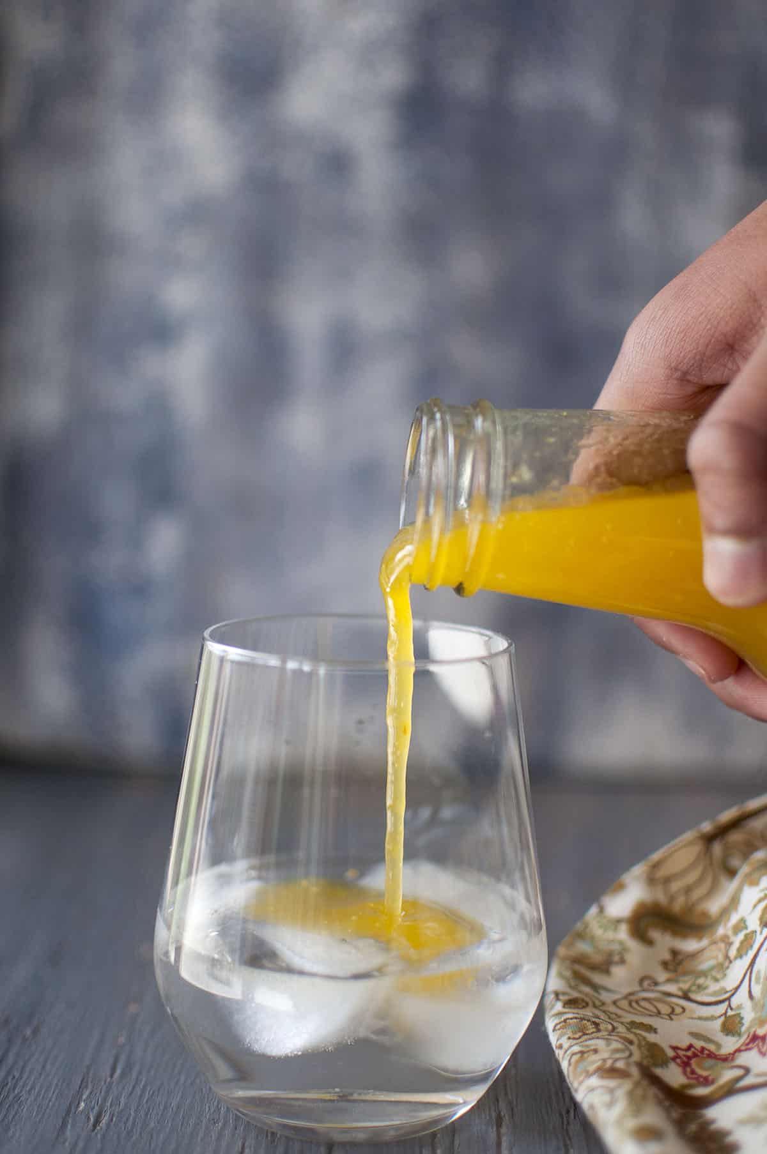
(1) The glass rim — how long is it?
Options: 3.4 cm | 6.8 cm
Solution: 6.8 cm
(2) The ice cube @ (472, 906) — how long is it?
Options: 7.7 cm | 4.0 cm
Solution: 4.0 cm
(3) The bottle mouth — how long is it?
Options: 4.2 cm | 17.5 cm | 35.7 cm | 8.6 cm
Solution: 4.2 cm
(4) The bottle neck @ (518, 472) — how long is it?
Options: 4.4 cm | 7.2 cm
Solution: 7.2 cm
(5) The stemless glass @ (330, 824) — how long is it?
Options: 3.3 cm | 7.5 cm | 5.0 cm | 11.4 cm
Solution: 11.4 cm
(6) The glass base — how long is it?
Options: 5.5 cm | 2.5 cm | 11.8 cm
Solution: 5.5 cm
